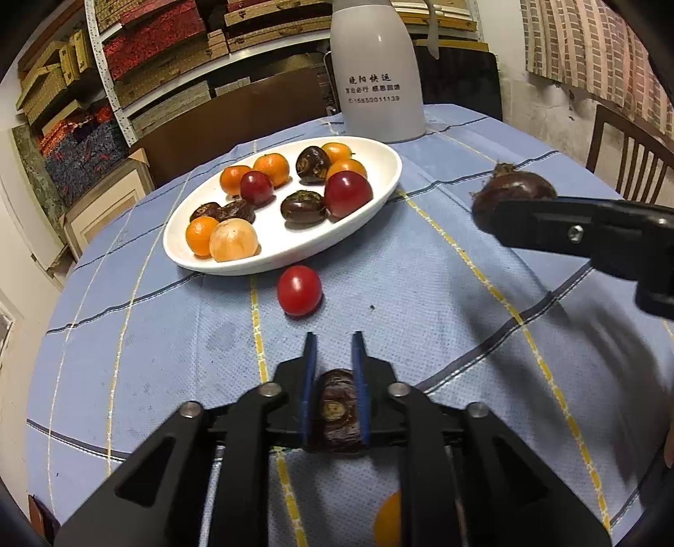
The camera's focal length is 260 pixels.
In this image, the depth of the red cherry tomato at (298, 289) is roughly 0.155 m.
In this image, the depth of the small orange fruit at (197, 234) is roughly 0.203 m.
In this image, the depth of the white plate is roughly 0.249 m.
In this image, the depth of the white jug is roughly 0.289 m.
